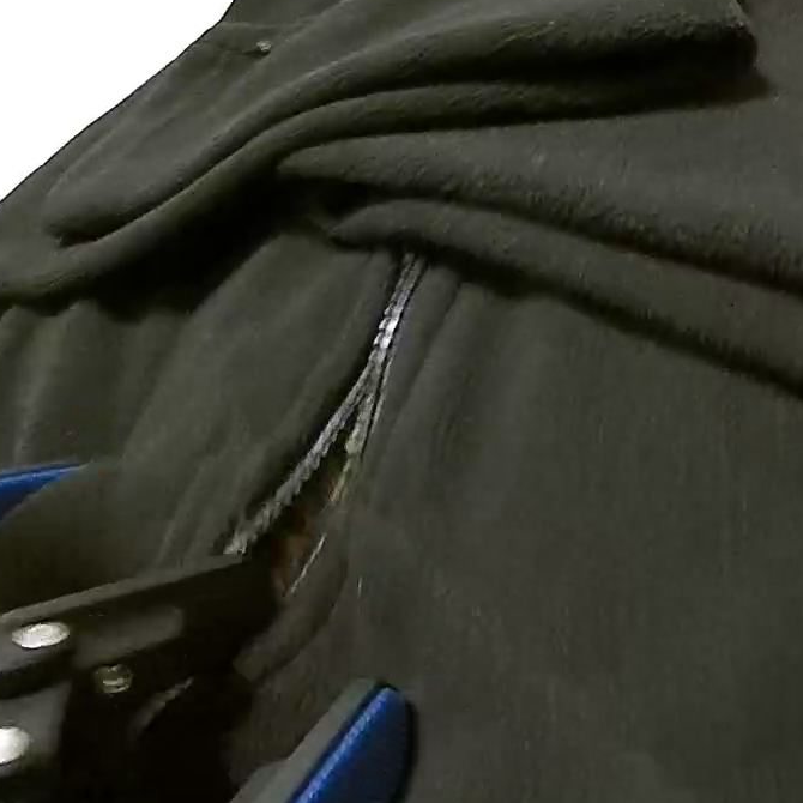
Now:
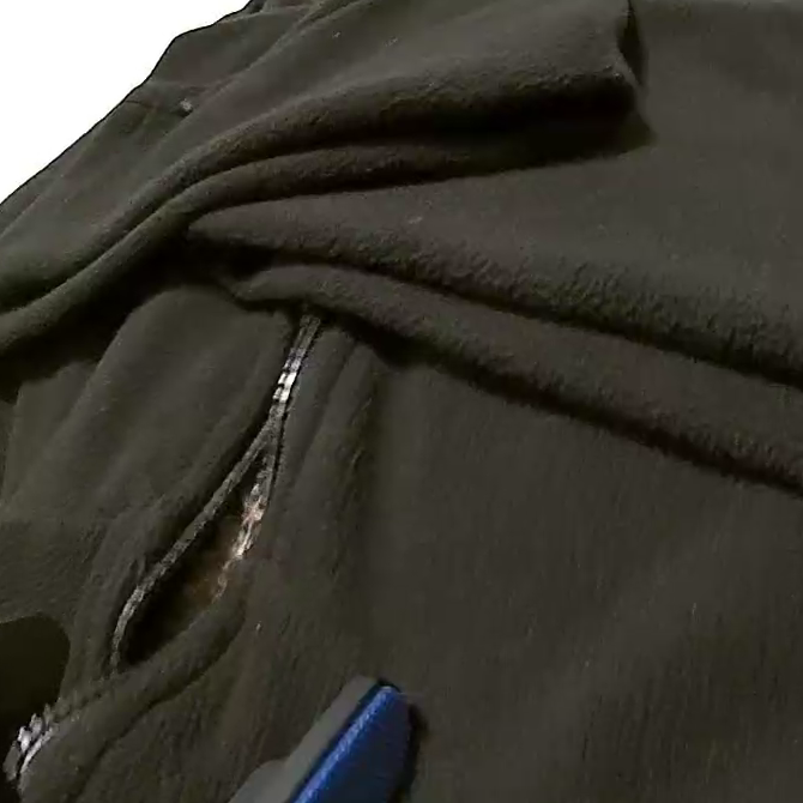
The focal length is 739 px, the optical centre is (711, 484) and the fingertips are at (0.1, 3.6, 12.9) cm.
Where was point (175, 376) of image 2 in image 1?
[268, 319]
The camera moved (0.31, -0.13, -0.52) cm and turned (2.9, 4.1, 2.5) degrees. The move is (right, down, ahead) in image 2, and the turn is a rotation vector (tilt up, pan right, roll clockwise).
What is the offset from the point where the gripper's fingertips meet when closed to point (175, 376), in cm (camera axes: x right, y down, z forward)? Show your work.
In image 1: (268, 319)
Lens distortion: too large to triangulate
Depth: about 13.2 cm
Right of the camera: about -12.0 cm
Down from the camera: about -2.4 cm
From the fingertips = (right, down, depth) - fingertips = (-12.0, -2.4, 13.2) - (0.1, 3.6, 12.9) = (-12.1, -6.0, 0.3) cm
If I closed now, would that point be between the fingertips? no
